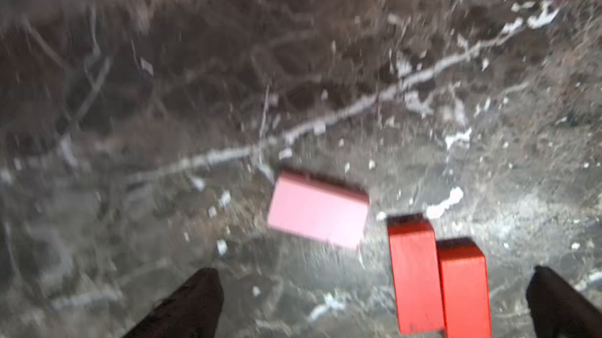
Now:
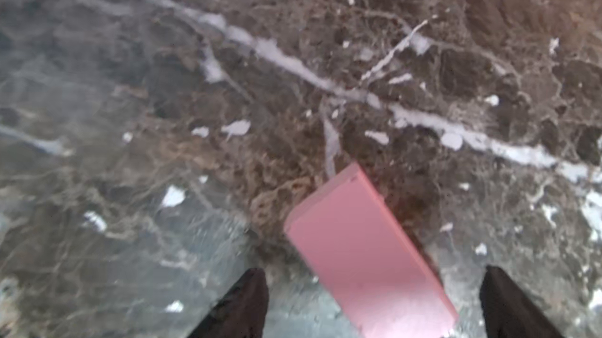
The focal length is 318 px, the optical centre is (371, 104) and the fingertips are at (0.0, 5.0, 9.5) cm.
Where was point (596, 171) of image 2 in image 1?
[400, 84]
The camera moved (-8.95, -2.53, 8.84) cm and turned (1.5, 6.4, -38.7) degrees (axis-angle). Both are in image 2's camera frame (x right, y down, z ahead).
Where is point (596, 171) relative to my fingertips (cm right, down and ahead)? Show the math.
In image 1: (400, 84)
Lens distortion: small
Without the rotation = (400, 84) rotated by (-1.5, -6.4, 38.7) degrees = (370, 103)
Shift in x = 370 - 596 = -226 px
Pixels from centre = 370 - 371 = -1 px
Depth = (focal length · move right - pixels from centre · move ahead) / shift = (318 · (-8.95) - (-1) · 8.84) / (-226) = (-2846.1 - (-8.84)) / (-226) = -2837.26 / (-226) = 12.6 cm
Right of the camera ≈ 8.9 cm
Down from the camera ≈ 2.5 cm
Offset = (right, down, depth) - fingertips = (8.9, 2.5, 12.6) - (0.0, 5.0, 9.5) = (8.9, -2.5, 3.1) cm
Between the fingers? no
